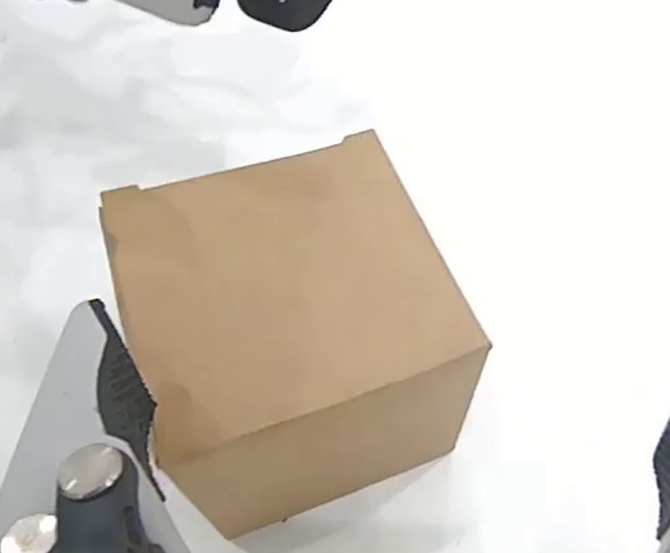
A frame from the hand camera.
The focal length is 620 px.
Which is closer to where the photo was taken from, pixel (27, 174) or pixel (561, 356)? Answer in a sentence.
Pixel (561, 356) is closest.
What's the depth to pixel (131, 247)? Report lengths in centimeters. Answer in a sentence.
The depth is 17.6 cm.
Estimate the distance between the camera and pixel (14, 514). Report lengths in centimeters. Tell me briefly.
Depth: 9.2 cm.
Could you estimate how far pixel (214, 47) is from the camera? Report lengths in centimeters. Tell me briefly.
Roughly 35.2 cm from the viewpoint.
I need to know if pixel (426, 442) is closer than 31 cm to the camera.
Yes.
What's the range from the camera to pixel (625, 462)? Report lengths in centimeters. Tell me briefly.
Somewhere near 22.4 cm.
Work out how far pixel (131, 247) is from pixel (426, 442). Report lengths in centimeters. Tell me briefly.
About 10.8 cm, straight-line.
